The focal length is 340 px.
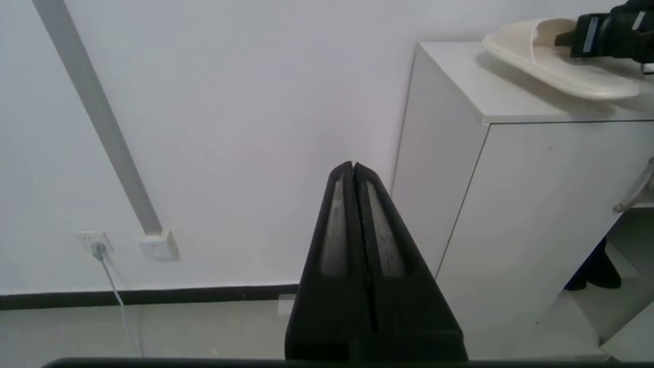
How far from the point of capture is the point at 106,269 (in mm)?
896

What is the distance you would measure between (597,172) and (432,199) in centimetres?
20.5

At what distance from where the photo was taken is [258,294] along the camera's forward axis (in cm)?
101.0

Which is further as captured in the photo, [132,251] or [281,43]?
[132,251]

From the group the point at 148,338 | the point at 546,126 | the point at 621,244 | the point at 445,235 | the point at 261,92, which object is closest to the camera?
the point at 546,126

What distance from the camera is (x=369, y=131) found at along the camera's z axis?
67.5 centimetres

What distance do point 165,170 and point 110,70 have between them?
0.216 metres

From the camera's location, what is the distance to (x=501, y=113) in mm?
347

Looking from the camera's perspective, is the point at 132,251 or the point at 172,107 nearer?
the point at 172,107

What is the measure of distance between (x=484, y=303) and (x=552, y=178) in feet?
0.953

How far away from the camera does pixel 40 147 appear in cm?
65.9

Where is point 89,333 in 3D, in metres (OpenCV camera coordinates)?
(-0.679, 0.417, 0.956)

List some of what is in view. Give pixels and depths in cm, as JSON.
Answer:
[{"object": "cream slippers", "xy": [553, 56], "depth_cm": 39.5}, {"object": "cabinet", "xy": [531, 204], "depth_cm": 43.1}]

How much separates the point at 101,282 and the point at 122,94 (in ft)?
2.045

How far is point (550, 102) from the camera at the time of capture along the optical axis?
0.368 metres

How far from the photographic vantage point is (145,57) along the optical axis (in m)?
0.558

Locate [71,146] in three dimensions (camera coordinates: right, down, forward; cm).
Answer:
(-50.5, -8.3, 66.0)

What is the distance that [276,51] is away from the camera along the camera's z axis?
56.5 centimetres
